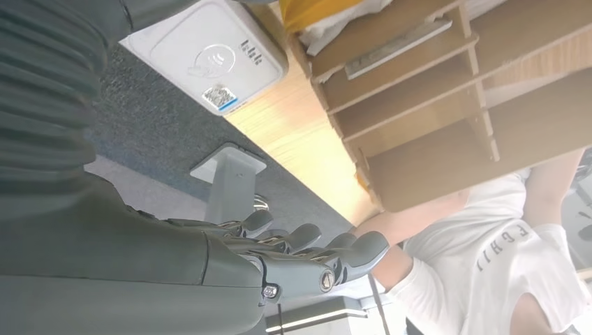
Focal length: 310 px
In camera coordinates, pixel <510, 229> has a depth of 77 centimetres.
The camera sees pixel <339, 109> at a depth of 23 centimetres.
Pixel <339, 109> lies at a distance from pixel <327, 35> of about 5 centimetres.
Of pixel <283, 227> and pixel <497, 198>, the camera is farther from pixel <283, 227>.
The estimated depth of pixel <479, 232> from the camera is 75 centimetres.
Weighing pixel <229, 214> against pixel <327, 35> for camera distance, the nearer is pixel <327, 35>.
